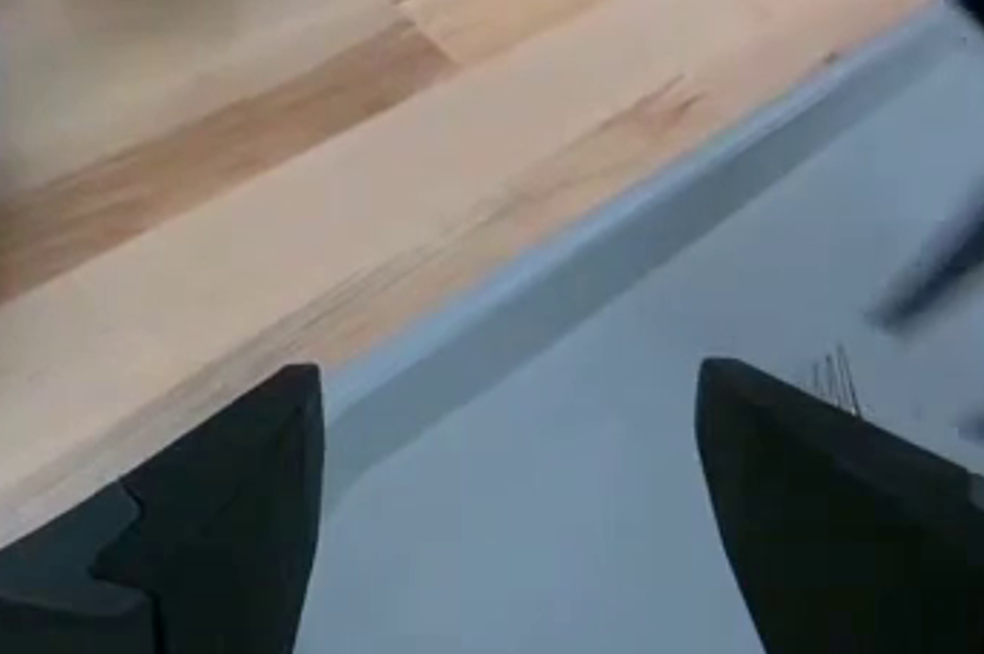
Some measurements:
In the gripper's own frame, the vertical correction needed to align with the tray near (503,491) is 0.087 m down.
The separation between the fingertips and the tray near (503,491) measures 0.138 m.
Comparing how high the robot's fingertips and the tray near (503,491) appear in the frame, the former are higher.
